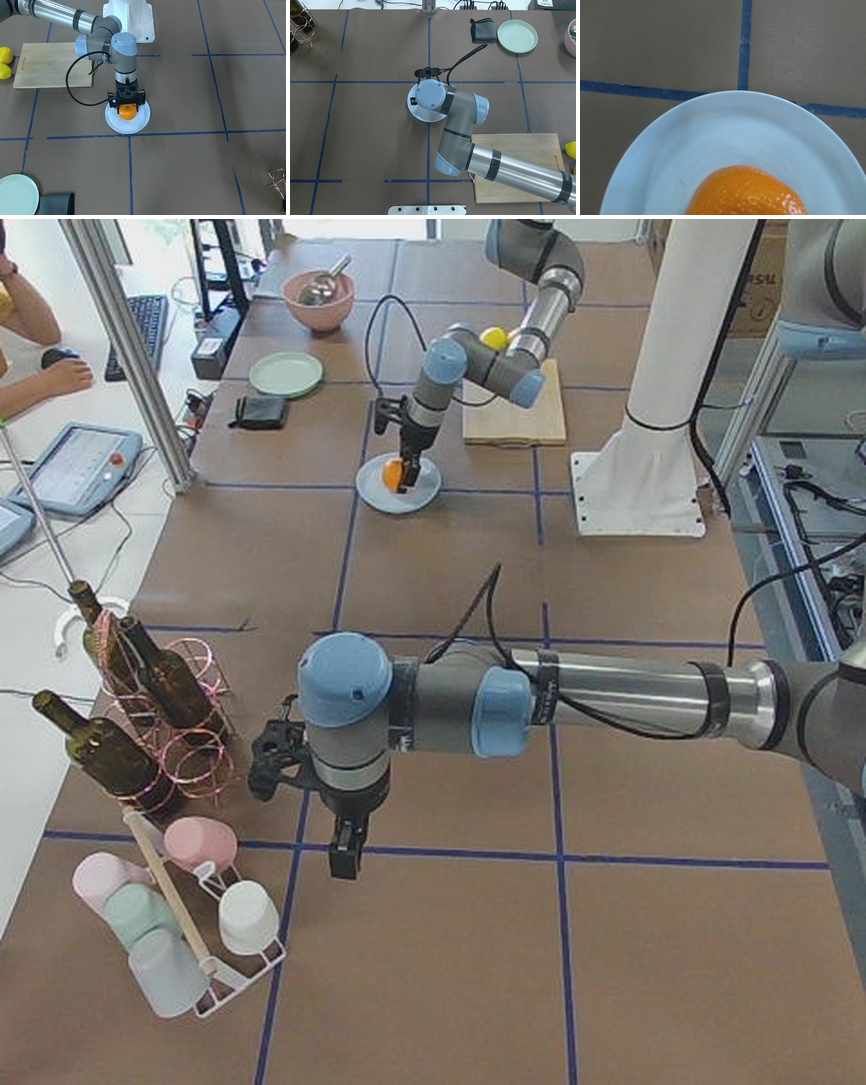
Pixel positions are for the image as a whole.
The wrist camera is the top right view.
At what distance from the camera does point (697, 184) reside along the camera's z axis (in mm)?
179

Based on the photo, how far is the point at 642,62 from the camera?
203mm

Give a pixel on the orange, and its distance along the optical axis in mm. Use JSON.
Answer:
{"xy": [746, 196], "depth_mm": 148}

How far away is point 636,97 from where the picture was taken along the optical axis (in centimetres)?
19.6

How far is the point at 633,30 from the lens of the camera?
213mm

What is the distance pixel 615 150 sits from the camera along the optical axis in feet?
0.606

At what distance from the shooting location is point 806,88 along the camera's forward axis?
0.199 meters

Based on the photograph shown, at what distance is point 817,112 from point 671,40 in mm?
152

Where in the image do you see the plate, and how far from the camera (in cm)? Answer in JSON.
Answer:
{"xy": [736, 124], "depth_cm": 18.6}

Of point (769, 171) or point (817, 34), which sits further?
point (817, 34)

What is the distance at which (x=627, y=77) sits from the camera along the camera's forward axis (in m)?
0.199

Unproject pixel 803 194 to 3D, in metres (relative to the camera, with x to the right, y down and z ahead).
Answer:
(0.064, 0.069, 0.174)

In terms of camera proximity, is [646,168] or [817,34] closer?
[646,168]

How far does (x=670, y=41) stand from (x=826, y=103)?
0.514ft

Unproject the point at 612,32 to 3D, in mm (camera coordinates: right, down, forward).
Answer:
(-108, -73, 212)

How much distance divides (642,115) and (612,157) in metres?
0.042

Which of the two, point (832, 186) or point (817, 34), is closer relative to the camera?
point (832, 186)

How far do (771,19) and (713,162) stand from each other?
150 millimetres

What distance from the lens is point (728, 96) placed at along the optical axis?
0.180m
